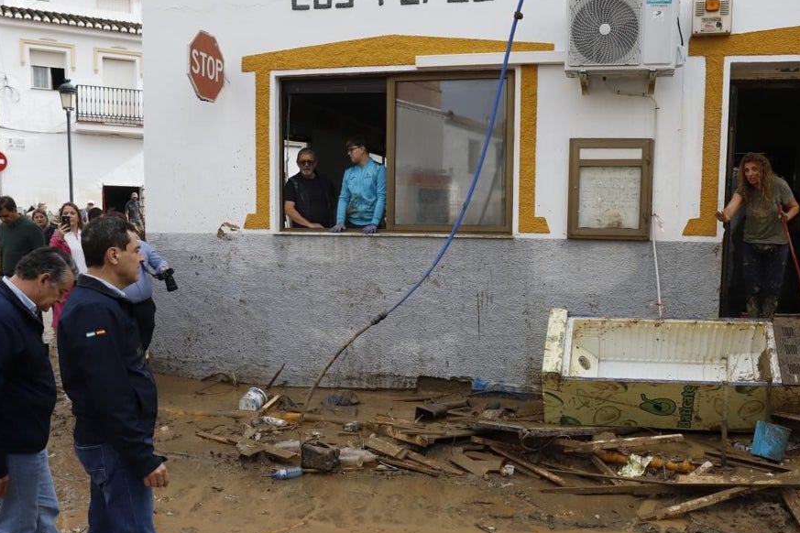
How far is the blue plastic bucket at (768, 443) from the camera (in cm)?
652.7
